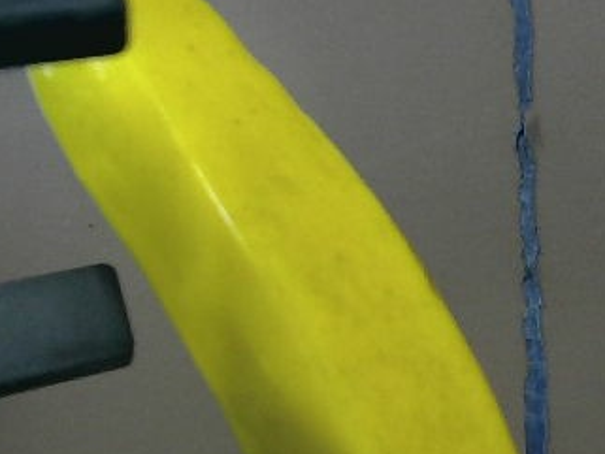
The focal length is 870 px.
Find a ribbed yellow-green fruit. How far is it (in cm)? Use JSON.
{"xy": [330, 349], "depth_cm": 12.0}
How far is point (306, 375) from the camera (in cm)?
12.0
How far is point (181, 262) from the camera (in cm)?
13.2
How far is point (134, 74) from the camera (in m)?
0.132
